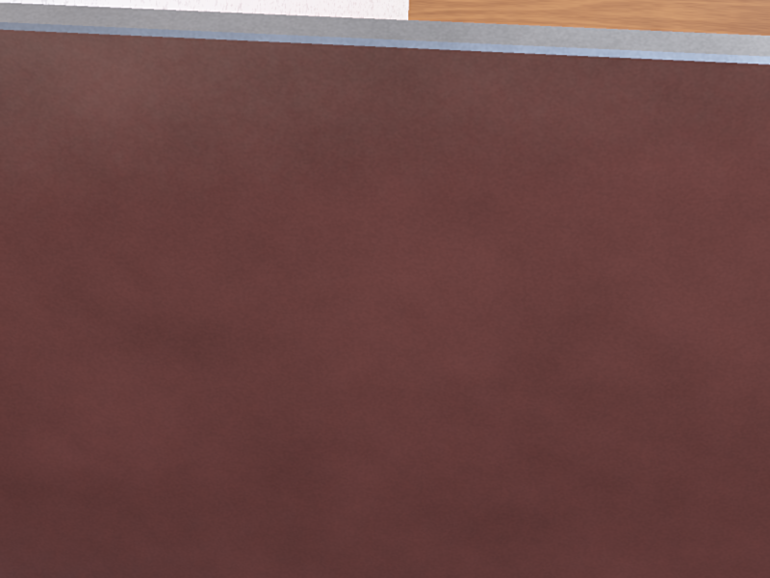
The scene depth at the point at (512, 20) is 2.85 m.
Weighing the point at (506, 202) against the point at (219, 522) for camera distance, the nearer is the point at (506, 202).
Seen from the camera, the point at (606, 272) lies at a depth of 0.38 m.
